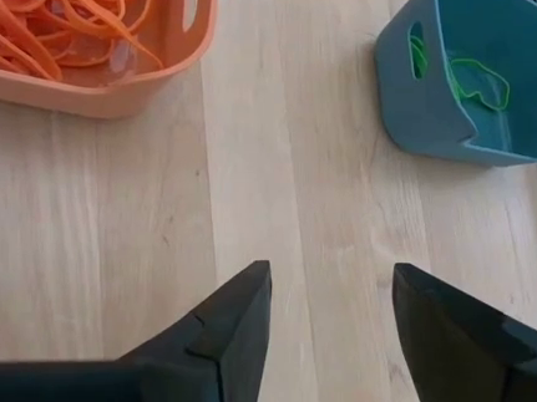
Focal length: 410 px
### The orange basket seen at (107, 91) left of the gripper? Write 1 for yes and 0 for no.
1

### The teal basket seen at (486, 103) left of the gripper? Write 1 for yes and 0 for no.
0

### Report the orange basket seen at (107, 91)'s offset above or below the gripper's aim line in the gripper frame. No need to be exact. Answer in a sentence.
To bring the jaws onto the orange basket seen at (107, 91) vertically in the wrist view, the gripper should travel 46 mm up.

### how far do the fingers have to go forward to get to the teal basket seen at (486, 103)
No need to be exact. Answer in a sentence.
Counting only the direction the gripper points, the teal basket seen at (486, 103) is ahead of the jaw tips by 224 mm.

